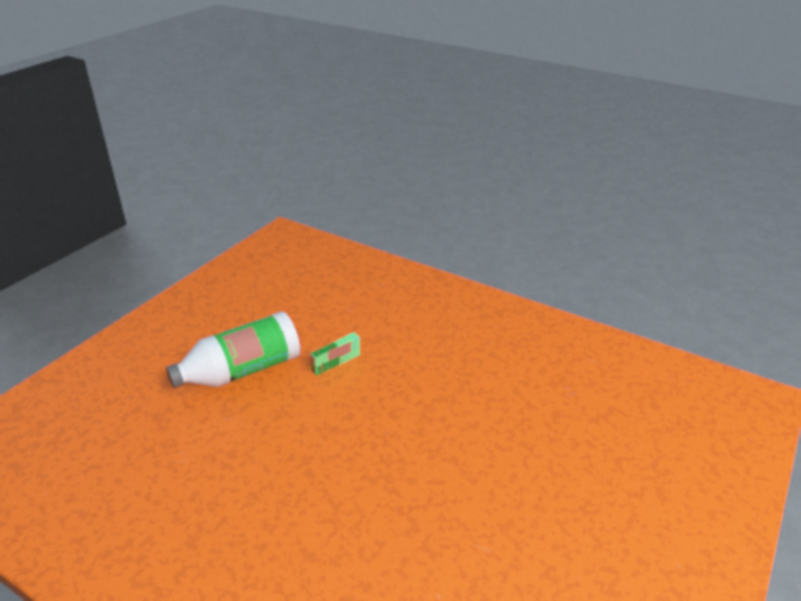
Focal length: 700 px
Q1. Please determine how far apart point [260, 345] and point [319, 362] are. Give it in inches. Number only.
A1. 3.3

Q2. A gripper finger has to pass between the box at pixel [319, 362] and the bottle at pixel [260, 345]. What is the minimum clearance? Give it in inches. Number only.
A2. 0.8

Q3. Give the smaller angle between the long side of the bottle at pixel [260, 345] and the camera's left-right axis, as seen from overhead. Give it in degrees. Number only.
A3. 32

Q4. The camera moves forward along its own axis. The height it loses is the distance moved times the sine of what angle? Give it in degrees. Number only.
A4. 36

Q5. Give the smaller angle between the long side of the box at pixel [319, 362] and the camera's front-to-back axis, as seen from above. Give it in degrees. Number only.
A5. 51

